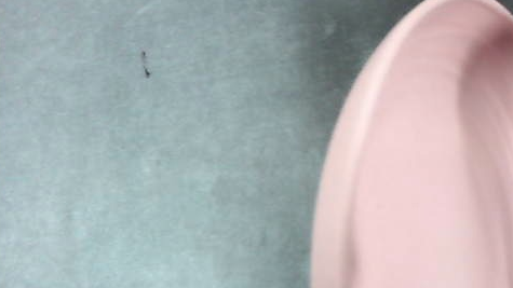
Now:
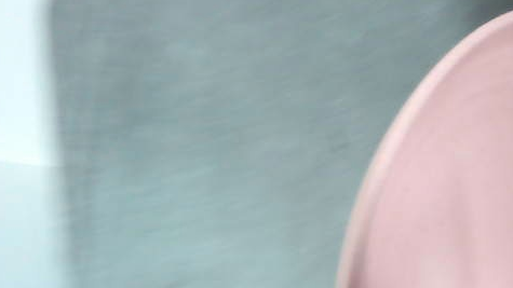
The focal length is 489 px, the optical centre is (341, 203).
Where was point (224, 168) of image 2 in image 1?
out of view
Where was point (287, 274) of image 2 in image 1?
[68, 239]
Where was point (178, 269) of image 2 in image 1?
out of view
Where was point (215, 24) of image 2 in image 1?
out of view
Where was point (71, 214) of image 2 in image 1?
out of view
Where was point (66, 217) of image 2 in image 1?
out of view
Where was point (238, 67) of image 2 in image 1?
out of view
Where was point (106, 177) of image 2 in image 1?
out of view
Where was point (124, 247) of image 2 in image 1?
out of view
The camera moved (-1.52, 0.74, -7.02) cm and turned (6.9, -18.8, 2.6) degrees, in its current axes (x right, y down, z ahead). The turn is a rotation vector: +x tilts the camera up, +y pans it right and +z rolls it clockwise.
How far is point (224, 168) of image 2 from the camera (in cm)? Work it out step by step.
Same point in image 1: out of view, so can't triangulate
Estimated depth ≈ 44.6 cm
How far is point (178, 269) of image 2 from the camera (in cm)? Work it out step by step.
Same point in image 1: out of view, so can't triangulate
Estimated depth ≈ 46.1 cm
